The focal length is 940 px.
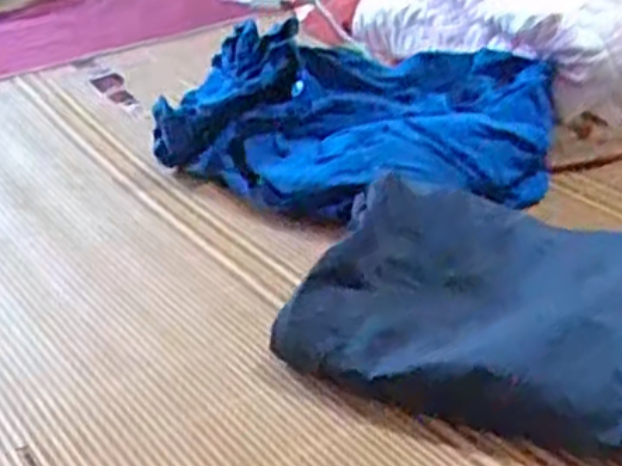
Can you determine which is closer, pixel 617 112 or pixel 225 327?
pixel 225 327

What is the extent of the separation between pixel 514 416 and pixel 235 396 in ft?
0.638

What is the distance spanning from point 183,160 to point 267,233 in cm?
13.3

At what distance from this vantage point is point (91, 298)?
787mm

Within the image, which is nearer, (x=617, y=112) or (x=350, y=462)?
(x=350, y=462)

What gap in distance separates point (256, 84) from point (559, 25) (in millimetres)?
308

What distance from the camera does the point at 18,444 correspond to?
2.015ft

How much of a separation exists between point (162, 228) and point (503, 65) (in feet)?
1.296

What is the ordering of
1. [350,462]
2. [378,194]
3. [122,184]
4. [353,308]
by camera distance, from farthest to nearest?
[122,184] > [378,194] > [353,308] > [350,462]

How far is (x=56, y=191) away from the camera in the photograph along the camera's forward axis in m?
0.939

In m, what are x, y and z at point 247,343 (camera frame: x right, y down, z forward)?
(-0.049, 0.085, 0.726)

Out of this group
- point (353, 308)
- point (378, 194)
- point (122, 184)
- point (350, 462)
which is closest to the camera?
point (350, 462)

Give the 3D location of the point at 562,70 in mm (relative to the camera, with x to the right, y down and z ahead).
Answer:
(253, -163, 949)

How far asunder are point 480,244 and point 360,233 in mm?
95

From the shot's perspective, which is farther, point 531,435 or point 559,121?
point 559,121

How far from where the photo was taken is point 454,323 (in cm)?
67.2

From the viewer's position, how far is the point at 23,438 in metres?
0.618

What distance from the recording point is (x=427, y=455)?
0.618 metres

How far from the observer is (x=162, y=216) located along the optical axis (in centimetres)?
92.1

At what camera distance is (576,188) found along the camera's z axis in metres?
0.930

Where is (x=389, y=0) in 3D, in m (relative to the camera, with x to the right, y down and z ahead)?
(0.094, -0.279, 1.134)

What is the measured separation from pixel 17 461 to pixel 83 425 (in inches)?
1.95

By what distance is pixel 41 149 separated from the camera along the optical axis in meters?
1.018
